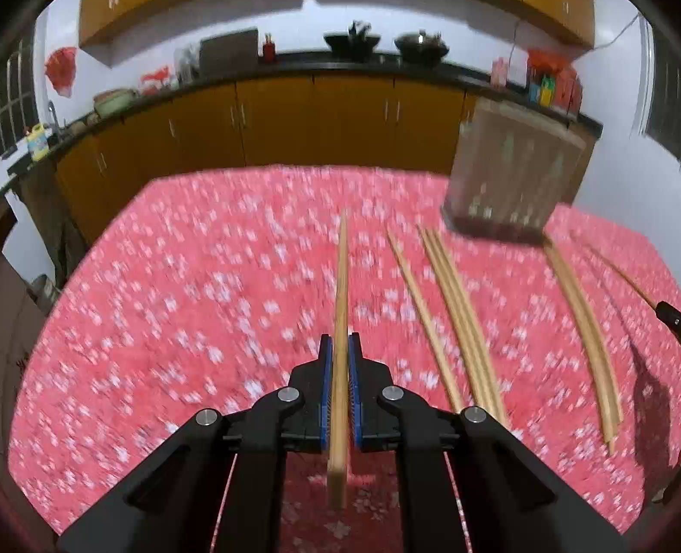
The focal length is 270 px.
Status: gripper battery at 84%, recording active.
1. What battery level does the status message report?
The status message reports a gripper battery level of 84%.
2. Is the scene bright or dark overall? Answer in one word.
Bright
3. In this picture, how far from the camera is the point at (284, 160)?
130.0cm
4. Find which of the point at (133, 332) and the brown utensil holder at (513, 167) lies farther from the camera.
the brown utensil holder at (513, 167)
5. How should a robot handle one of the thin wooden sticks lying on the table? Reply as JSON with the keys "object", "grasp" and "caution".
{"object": "thin wooden stick", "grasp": "pinch it across its narrow width near the middle", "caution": "use light force so it does not snap or roll away"}
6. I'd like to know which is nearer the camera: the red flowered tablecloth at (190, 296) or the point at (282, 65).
the red flowered tablecloth at (190, 296)
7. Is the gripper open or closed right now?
The gripper is closed on a thin wooden stick.
